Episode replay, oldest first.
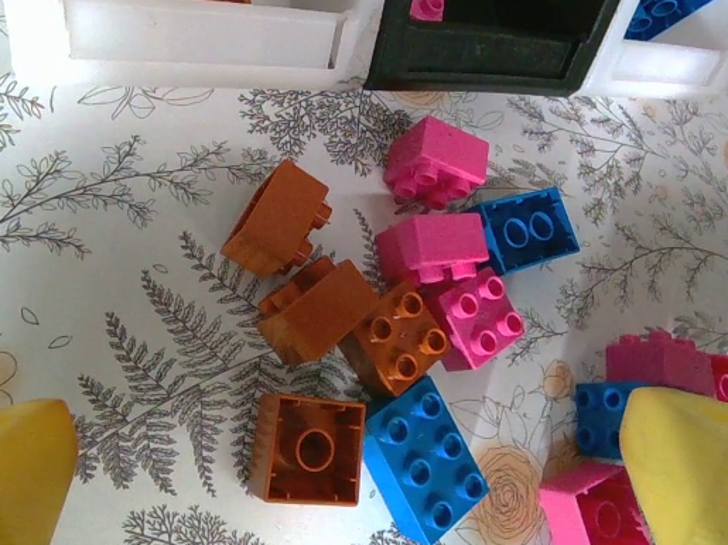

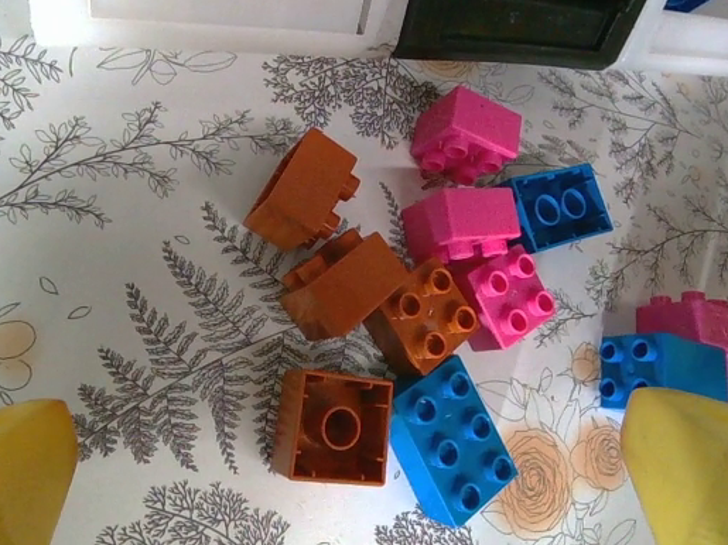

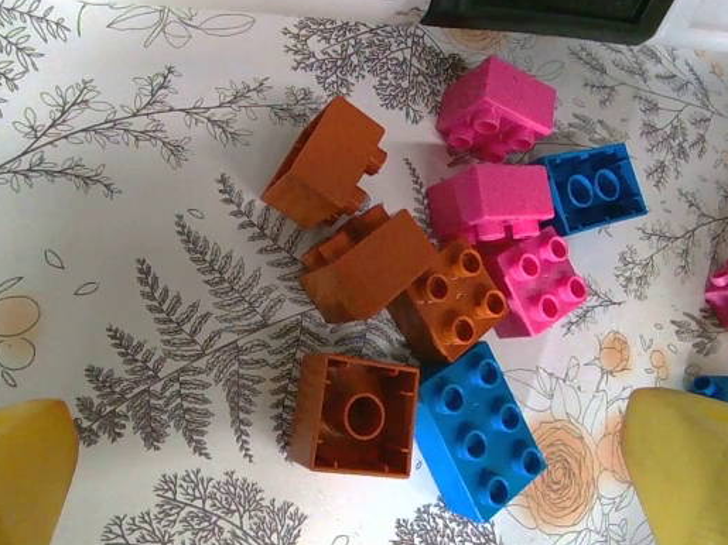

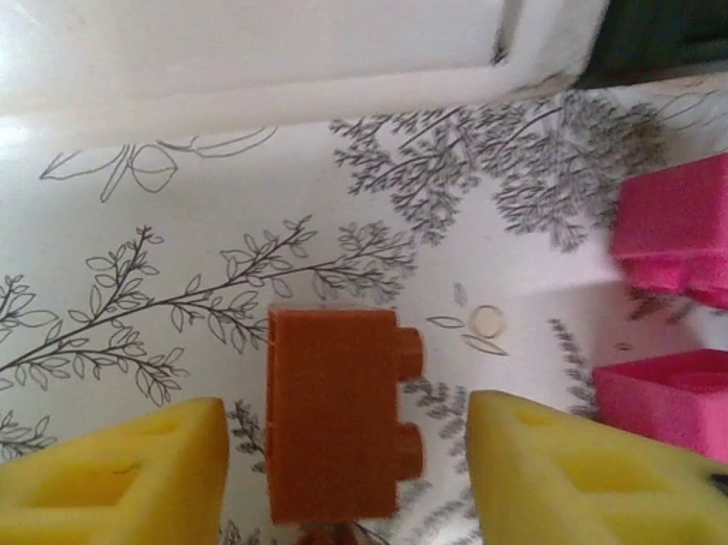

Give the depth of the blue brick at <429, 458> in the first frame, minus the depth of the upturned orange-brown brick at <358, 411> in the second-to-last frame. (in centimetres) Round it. 3 cm
